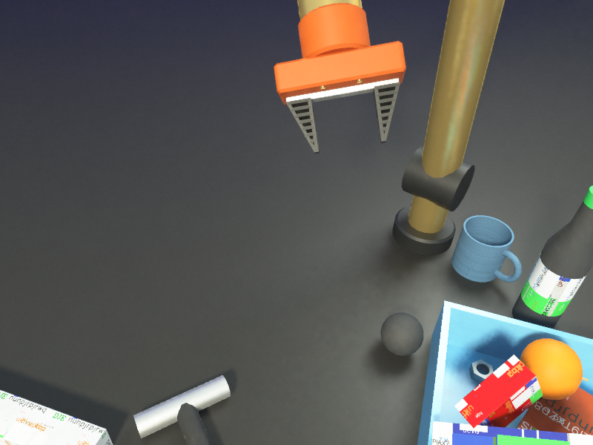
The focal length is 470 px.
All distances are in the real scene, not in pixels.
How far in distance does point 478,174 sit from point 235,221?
0.526 metres

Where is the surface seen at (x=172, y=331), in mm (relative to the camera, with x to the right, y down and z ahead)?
(-174, 152, 663)

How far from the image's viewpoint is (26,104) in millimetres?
1158

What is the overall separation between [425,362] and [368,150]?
543mm

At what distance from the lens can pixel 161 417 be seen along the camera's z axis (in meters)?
0.542

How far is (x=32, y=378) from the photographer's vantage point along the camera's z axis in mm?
599

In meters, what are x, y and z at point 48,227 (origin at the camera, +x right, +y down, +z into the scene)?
(-0.428, 0.008, 0.819)

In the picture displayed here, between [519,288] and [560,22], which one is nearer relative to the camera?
[519,288]

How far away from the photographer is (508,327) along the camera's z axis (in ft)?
1.996

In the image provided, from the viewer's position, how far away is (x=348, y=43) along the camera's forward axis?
16.80 inches

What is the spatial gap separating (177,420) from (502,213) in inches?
26.80

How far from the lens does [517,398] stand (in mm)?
469

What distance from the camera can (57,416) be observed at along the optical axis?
522mm

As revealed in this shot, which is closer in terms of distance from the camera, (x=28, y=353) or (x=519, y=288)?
(x=28, y=353)

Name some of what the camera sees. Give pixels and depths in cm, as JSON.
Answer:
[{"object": "nut", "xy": [482, 367], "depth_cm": 62.8}, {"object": "ball", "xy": [402, 334], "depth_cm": 61.3}, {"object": "hammer", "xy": [184, 411], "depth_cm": 54.6}, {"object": "box", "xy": [501, 395], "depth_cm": 46.0}]

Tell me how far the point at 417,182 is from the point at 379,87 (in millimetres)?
325

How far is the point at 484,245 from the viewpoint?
0.715m

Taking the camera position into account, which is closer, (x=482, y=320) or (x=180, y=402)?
(x=180, y=402)
